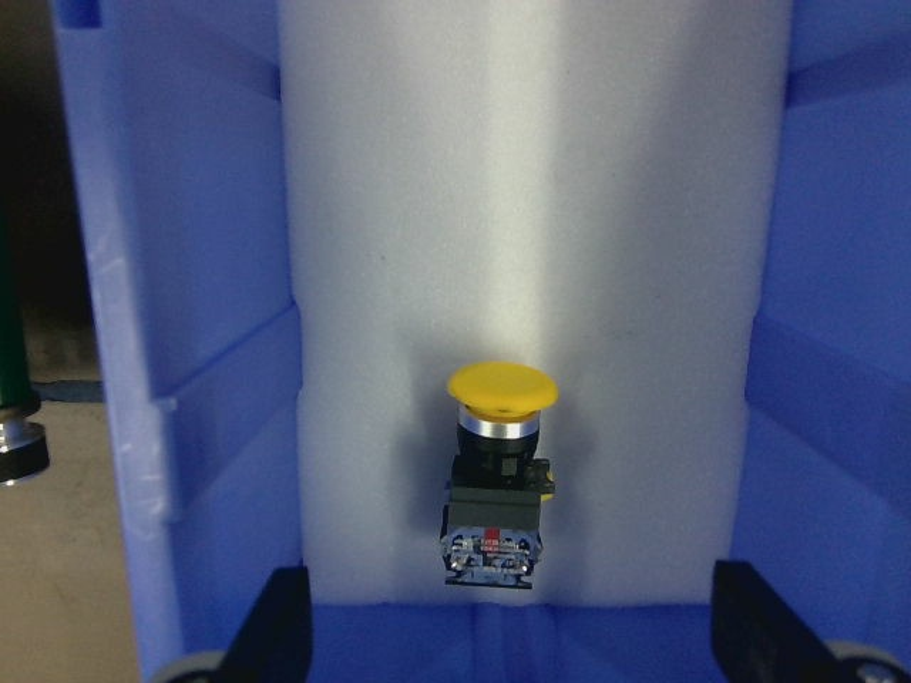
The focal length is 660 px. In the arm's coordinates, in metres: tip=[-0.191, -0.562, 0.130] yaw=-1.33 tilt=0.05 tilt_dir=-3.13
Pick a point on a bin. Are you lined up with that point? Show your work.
Bin: pixel (172, 84)
Where the gripper would land: (495, 473)
Offset right in the picture ≈ -0.073 m
Offset up in the picture ≈ 0.118 m
Picture right, in the arm's axes = (cos(yaw), sin(yaw)) = (cos(-1.33), sin(-1.33)) = (0.238, -0.971)
Picture up, in the arm's axes = (-sin(yaw), cos(yaw)) = (0.971, 0.238)
Move = offset right × picture right + offset up × picture up = -0.073 × (0.238, -0.971) + 0.118 × (0.971, 0.238) = (0.097, 0.099) m
Target = tip + move = (-0.191, -0.562) + (0.097, 0.099) = (-0.094, -0.463) m
Distance to move = √(0.097² + 0.099²) = 0.139 m
Lined up (within 0.02 m)? 0.139 ≥ 0.02, so no
